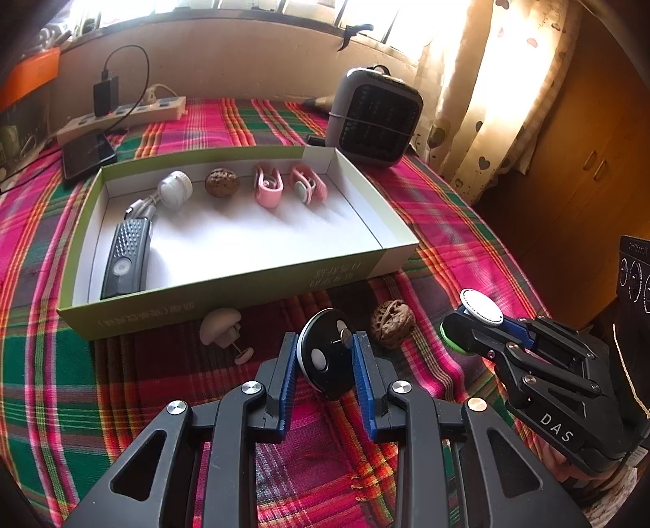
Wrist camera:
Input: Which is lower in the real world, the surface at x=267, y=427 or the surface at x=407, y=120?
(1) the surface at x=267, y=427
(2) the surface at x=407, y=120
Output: 1
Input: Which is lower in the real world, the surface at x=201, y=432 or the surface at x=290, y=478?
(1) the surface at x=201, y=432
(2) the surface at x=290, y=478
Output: 2
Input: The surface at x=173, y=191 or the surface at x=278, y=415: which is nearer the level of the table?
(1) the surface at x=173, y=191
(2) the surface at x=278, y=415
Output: 1
